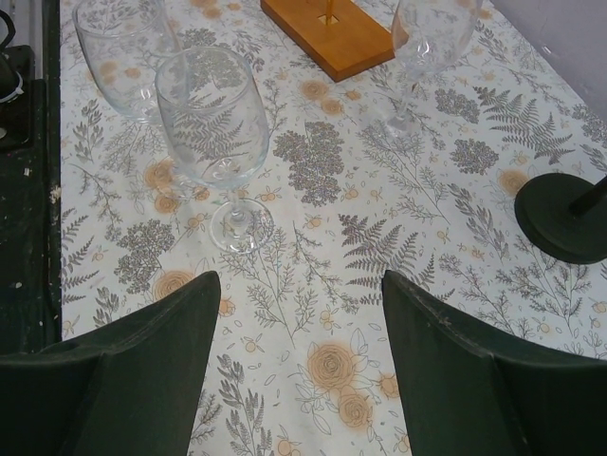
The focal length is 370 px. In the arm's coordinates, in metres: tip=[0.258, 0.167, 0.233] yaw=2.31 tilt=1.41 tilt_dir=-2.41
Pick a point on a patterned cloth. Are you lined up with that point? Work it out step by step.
Patterned cloth: at (300, 382)
Where the gripper would land if lowered straight down: (291, 376)
Error right in the image ≈ 0.008 m
Error up in the image ≈ -0.005 m
Image right, in the arm's axes = (cos(yaw), sin(yaw)) = (cos(2.31), sin(2.31)) = (-0.674, 0.739)
Image up, in the arm's axes = (-sin(yaw), cos(yaw)) = (-0.739, -0.674)
Move = error right * image right + error up * image up = 0.008 * (-0.674, 0.739) + (-0.005) * (-0.739, -0.674) = (-0.002, 0.009) m
Target = tip + move = (0.258, 0.167) + (-0.002, 0.009) = (0.256, 0.176) m
Length of the move = sqrt((-0.002)^2 + 0.009^2) = 0.009 m
Lined up (within 0.02 m)? 0.009 < 0.02, so yes
